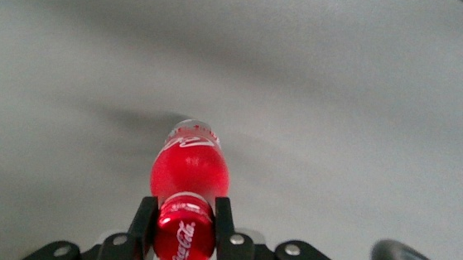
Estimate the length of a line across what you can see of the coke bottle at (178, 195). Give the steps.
Real size ≈ 4.2 cm
Endpoints: (152, 195), (226, 195)
Apparent size = 226 - 152 = 74 px
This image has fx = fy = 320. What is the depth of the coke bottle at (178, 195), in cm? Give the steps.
Distance = focal length * real size / apparent size = 320 * 4.2 / 74 = 18.2 cm
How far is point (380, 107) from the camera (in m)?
0.375
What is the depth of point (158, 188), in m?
0.177
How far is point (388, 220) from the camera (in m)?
0.393
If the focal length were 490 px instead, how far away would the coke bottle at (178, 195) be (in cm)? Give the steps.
Distance = focal length * real size / apparent size = 490 * 4.2 / 74 = 27.8 cm
